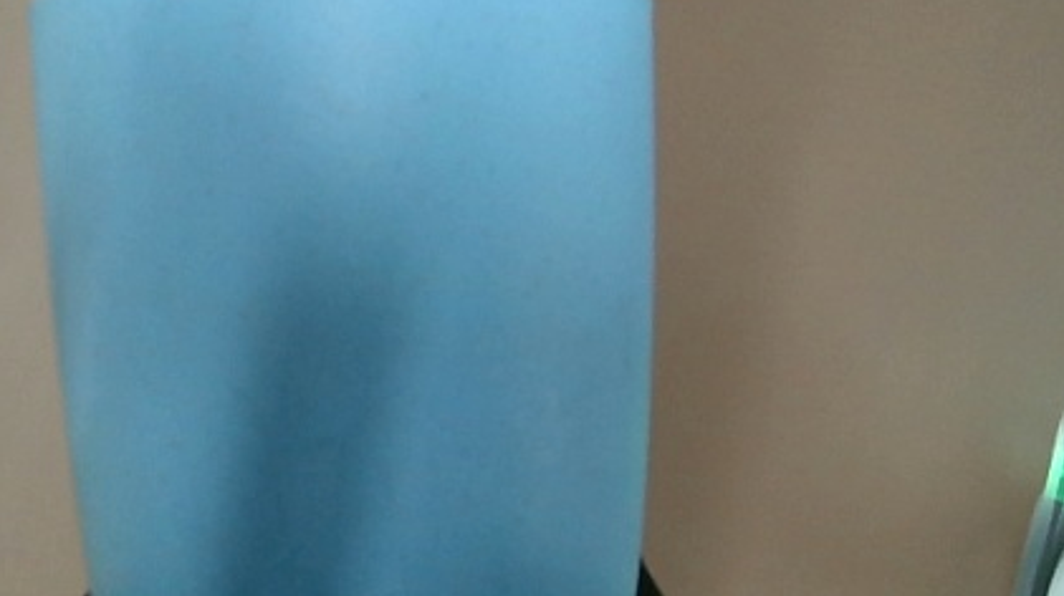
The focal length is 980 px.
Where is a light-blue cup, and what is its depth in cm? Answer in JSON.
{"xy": [347, 157], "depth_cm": 8.4}
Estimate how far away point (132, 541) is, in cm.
9.7
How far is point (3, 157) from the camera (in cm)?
47.8
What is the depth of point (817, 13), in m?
0.58
